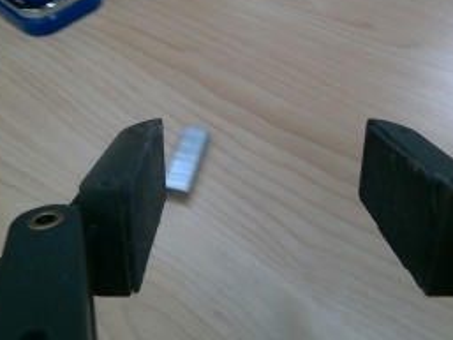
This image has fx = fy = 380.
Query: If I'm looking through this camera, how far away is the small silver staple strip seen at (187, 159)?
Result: 18.1 cm
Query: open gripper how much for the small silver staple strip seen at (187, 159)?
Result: 1.4 cm
